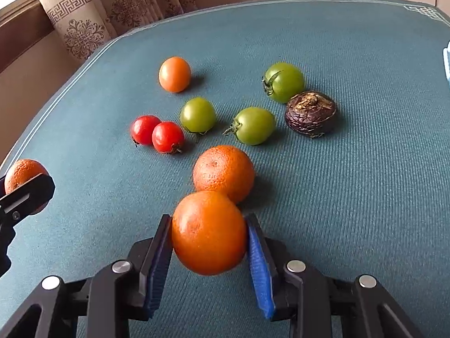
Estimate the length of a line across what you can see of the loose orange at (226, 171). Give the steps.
Actual size ~ 3.8 cm
Edge pixels: (196, 162), (254, 181)
Size in the image = sqrt((254 - 196)**2 + (181 - 162)**2) = 61 px
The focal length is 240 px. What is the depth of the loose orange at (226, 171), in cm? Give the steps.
Distance = focal length * actual size / size in the image = 240 * 3.8 / 61 = 15.0 cm
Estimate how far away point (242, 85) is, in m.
0.236
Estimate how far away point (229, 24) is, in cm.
36.1
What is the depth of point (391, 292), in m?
0.088
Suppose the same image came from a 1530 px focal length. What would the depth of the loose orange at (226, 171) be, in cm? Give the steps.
Distance = focal length * actual size / size in the image = 1530 * 3.8 / 61 = 95.3 cm
